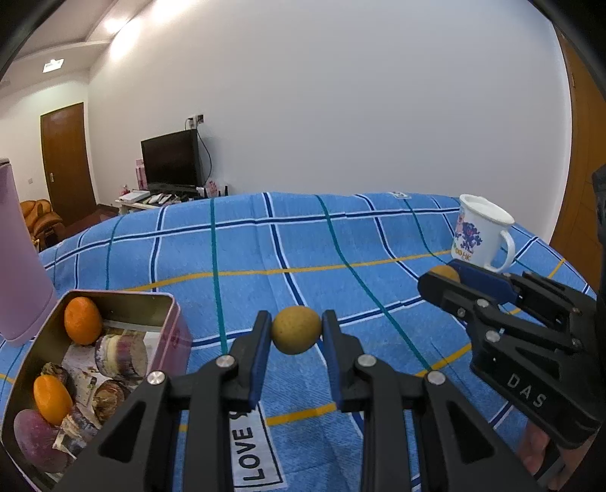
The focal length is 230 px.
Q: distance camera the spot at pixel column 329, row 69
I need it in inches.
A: 37.2in.
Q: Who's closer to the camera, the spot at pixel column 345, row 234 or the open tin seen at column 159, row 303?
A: The open tin seen at column 159, row 303.
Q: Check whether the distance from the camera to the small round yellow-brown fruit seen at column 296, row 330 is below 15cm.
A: Yes.
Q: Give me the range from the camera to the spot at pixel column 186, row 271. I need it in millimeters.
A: 241mm.
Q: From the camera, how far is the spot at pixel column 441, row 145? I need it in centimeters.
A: 91.9cm.
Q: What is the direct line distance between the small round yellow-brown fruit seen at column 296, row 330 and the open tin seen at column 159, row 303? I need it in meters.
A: 0.134m.
